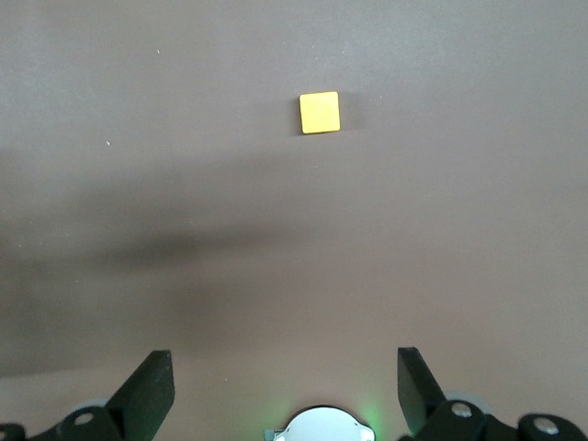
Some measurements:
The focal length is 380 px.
can u tell if the block is left or right of gripper

right

Measured only along the gripper's pointing direction, how far away from the fingertips is the block?

0.359 meters

On the wrist camera, does the arm need to shift up or down to be pointed dead at the block?

up

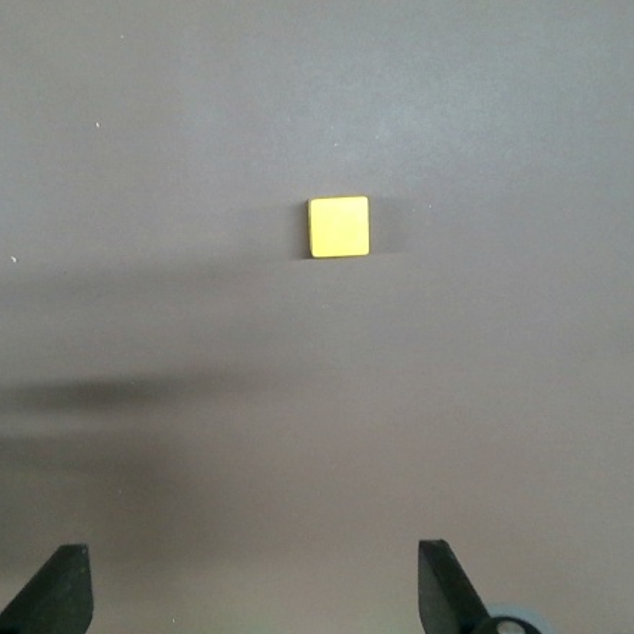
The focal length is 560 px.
can u tell if the block is left or right of gripper

right

Measured only along the gripper's pointing direction, how far away from the fingertips is the block?

0.335 meters

On the wrist camera, does the arm need to shift up or down to be pointed dead at the block?

up

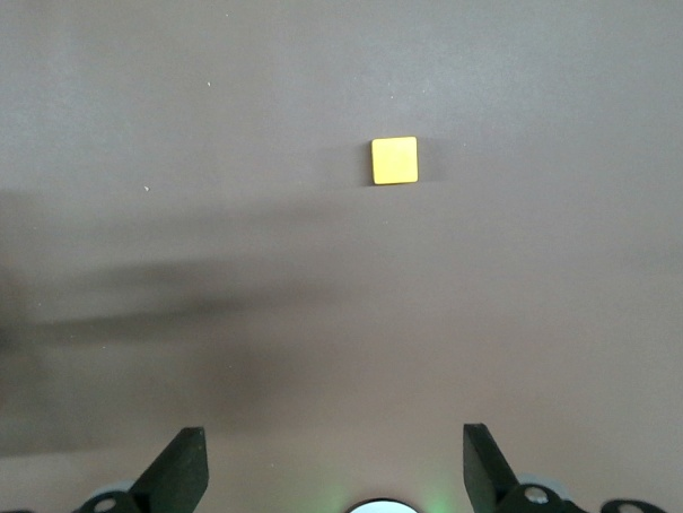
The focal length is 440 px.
can u tell if the block is left or right of gripper

right

Measured only along the gripper's pointing direction, how far away from the fingertips is the block?

0.350 meters

On the wrist camera, does the arm need to shift up or down to be pointed dead at the block?

up

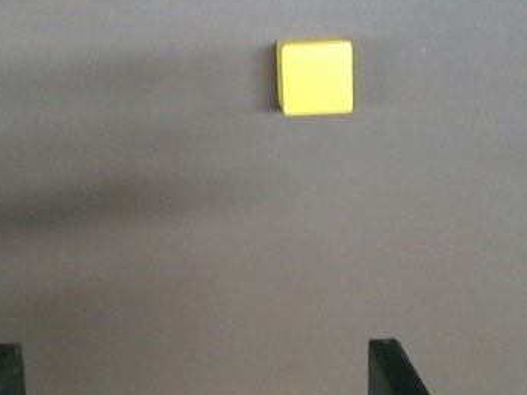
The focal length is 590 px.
can u tell if the block is left or right of gripper

right

Measured only along the gripper's pointing direction, how far away from the fingertips is the block?

0.261 meters

On the wrist camera, does the arm need to shift up or down to be pointed dead at the block?

up

